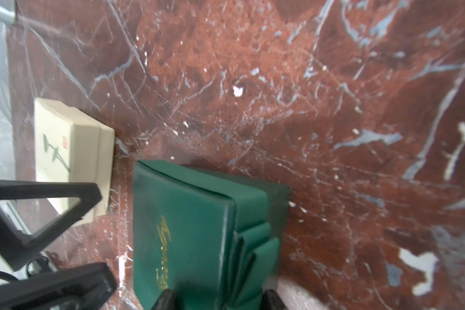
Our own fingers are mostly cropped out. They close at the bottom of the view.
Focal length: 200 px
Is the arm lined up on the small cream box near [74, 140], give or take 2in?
no

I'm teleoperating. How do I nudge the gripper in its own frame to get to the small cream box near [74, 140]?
left 4.5in, then up 1.7in, then forward 3.7in

